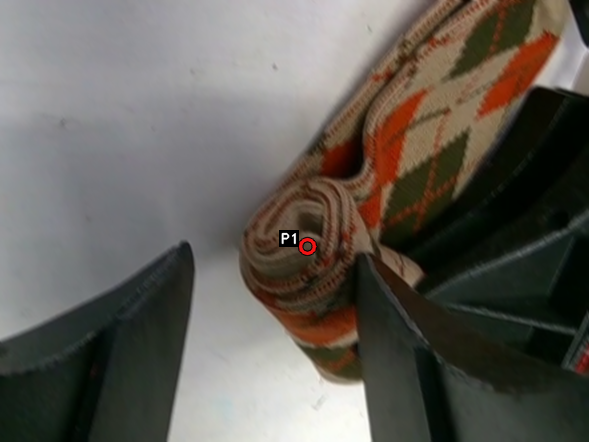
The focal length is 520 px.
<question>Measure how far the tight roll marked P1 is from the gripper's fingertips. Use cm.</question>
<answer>1.1 cm</answer>
